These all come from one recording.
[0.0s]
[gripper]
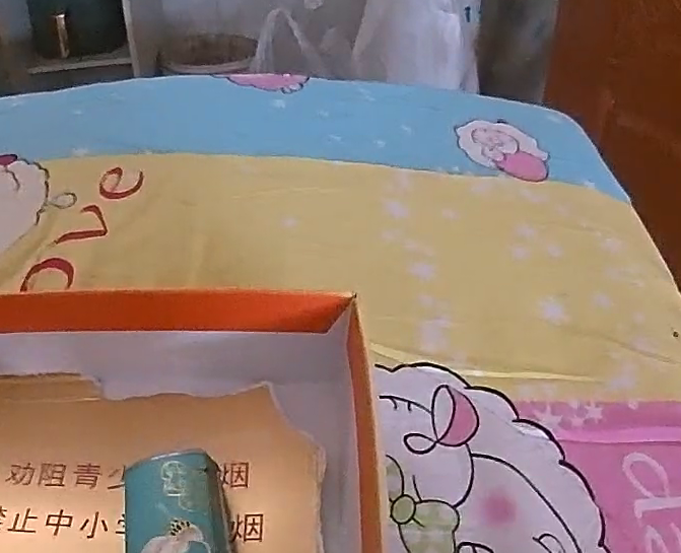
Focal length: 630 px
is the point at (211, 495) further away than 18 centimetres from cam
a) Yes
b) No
b)
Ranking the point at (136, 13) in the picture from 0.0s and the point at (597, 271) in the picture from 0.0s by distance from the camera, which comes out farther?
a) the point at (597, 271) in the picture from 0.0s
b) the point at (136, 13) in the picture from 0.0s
b)
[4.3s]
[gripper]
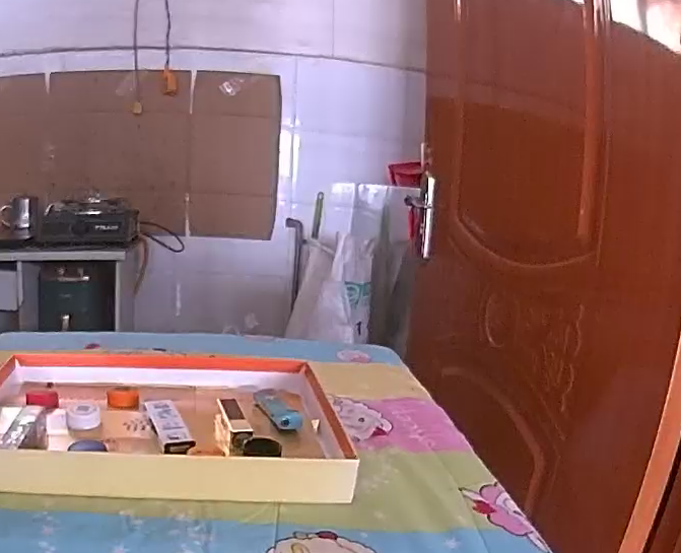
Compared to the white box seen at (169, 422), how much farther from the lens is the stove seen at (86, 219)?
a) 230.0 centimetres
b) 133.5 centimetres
b)
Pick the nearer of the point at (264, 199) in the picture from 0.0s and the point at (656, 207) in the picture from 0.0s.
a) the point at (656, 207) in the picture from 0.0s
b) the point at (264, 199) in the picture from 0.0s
b)
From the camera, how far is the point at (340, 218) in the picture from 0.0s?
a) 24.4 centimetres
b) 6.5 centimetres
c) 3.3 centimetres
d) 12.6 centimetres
a)
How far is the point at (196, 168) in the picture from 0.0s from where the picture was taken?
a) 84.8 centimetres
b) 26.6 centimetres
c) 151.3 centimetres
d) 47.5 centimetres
b)
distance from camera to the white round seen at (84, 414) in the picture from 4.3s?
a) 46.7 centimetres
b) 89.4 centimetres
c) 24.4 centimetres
a)
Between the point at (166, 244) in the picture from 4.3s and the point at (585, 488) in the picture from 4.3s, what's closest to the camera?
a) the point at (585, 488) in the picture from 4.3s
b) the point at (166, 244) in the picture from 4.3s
a)
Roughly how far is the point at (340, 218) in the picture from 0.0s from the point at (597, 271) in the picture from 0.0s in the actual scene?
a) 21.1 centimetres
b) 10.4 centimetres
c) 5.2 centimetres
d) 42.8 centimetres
b)
